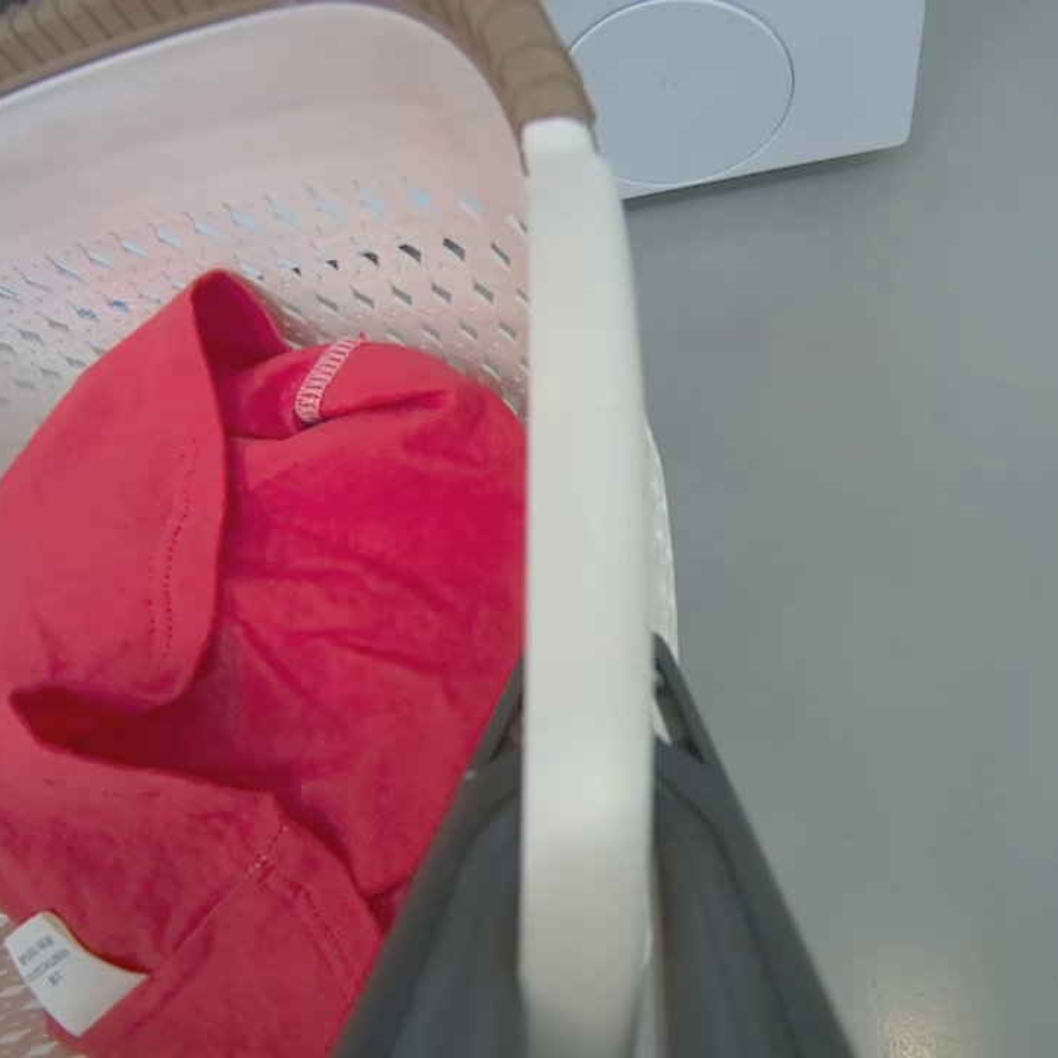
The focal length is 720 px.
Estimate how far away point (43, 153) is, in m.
0.15
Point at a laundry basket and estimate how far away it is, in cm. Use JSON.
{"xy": [331, 149], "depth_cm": 14.5}
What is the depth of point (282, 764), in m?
0.17
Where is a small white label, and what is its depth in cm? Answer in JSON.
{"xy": [77, 982], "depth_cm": 15.8}
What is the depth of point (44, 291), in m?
0.19
